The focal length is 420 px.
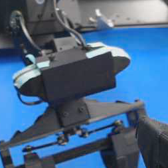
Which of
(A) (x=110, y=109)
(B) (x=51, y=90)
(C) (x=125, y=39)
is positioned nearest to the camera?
(B) (x=51, y=90)

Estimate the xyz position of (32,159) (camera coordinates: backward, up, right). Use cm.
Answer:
(-37.3, -6.8, -4.6)

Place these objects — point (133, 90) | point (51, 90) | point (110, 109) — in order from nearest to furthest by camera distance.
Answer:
1. point (51, 90)
2. point (110, 109)
3. point (133, 90)

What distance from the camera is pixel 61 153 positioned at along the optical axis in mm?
384

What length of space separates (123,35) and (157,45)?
5.8cm

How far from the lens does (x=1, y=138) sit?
1.769ft

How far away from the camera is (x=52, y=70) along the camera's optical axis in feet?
1.100

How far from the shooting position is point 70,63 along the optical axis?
337 millimetres

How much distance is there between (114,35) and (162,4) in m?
0.173

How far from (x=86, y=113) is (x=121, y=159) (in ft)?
0.181

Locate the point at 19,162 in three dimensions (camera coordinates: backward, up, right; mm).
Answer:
(-511, -97, -80)

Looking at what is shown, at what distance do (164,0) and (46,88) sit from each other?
1.794 ft

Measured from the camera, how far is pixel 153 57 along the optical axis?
2.239 ft

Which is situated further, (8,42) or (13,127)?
(8,42)

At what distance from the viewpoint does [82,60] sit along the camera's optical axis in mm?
338

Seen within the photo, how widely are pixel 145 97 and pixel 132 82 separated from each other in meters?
0.036

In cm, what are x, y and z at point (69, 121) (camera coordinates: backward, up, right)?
(-36.3, -3.2, -1.3)

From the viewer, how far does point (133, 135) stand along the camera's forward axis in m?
0.386

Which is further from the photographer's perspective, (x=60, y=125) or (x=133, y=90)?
(x=133, y=90)

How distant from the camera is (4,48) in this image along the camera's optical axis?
64.9 centimetres

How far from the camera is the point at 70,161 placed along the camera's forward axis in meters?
0.517

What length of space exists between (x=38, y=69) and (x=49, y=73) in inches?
0.43

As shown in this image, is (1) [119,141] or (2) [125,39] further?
(2) [125,39]
